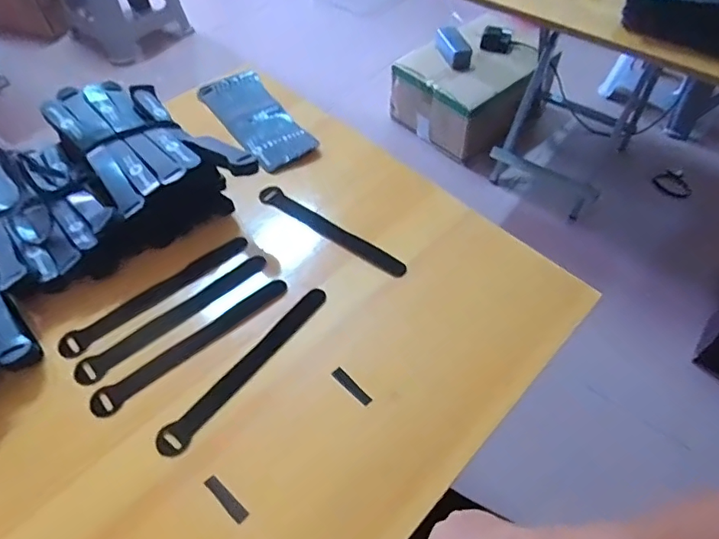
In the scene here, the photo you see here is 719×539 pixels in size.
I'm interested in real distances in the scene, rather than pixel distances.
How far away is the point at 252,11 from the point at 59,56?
2.729 ft

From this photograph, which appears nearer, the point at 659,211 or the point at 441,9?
the point at 659,211

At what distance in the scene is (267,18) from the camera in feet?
7.290

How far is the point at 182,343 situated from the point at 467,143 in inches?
41.06

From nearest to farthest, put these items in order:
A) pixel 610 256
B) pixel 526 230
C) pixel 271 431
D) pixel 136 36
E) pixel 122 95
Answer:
1. pixel 271 431
2. pixel 122 95
3. pixel 610 256
4. pixel 526 230
5. pixel 136 36

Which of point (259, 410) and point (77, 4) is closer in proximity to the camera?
point (259, 410)

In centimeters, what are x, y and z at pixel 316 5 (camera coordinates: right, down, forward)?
(-16.2, -102.1, 197.5)

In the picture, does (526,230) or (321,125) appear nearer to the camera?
(321,125)

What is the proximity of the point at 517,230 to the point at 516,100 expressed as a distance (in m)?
0.355

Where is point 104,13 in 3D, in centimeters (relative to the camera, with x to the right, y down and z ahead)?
(-80.0, -80.7, 164.5)

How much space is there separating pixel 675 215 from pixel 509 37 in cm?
66.3

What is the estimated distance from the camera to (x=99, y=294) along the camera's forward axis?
52.0cm

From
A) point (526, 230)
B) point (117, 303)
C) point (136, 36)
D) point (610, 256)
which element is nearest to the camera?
point (117, 303)

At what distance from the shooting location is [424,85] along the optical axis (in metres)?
1.333

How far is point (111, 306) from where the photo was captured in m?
0.514

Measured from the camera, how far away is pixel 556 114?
4.831 ft

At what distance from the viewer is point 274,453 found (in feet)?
1.426

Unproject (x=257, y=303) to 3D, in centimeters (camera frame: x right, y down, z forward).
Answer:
(-10.1, 3.4, 51.7)

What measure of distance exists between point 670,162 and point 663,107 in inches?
7.85

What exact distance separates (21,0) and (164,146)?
5.240 ft

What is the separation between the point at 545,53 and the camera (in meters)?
1.221

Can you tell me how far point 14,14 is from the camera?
171.0 cm

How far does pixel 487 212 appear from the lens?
1.444 meters
